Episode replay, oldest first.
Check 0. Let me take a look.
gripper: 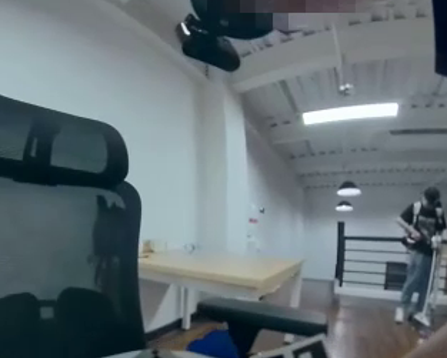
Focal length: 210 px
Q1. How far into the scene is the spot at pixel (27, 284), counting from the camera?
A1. 0.7 feet

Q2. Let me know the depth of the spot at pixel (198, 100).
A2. 7.2 feet

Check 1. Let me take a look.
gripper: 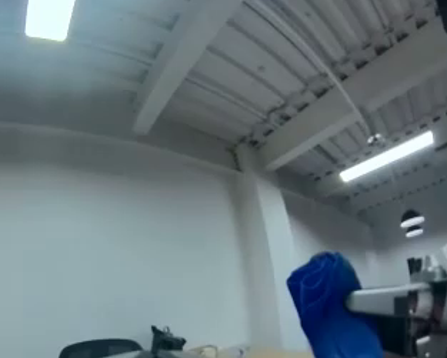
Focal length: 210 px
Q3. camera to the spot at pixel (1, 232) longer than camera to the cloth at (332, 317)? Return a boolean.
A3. true

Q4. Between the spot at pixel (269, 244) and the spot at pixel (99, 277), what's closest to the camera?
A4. the spot at pixel (99, 277)

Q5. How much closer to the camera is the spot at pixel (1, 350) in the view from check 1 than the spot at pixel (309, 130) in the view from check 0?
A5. 11.4 feet

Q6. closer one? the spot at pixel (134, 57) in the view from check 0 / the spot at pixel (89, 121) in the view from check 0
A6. the spot at pixel (89, 121) in the view from check 0

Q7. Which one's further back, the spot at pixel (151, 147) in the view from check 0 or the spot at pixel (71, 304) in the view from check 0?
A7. the spot at pixel (151, 147) in the view from check 0

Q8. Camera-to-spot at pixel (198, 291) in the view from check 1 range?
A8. 4.9 feet

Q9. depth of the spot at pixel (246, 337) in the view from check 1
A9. 5.2 feet

